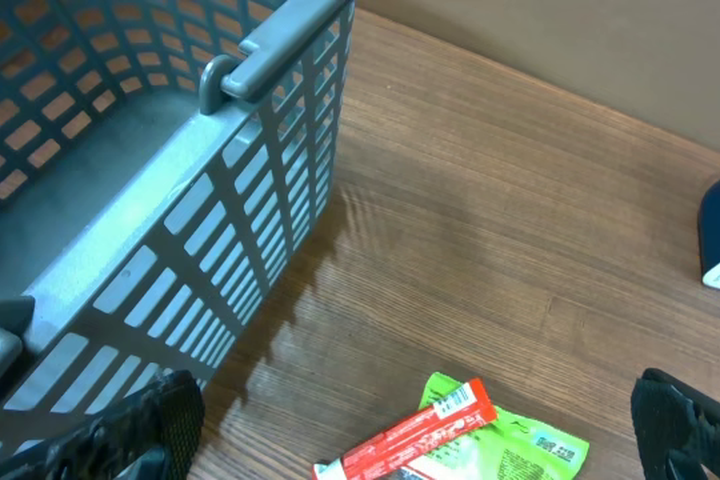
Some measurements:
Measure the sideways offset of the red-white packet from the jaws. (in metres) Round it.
0.03 metres right
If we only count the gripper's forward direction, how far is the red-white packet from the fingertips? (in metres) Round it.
About 0.17 metres
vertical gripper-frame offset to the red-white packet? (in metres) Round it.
0.20 metres down
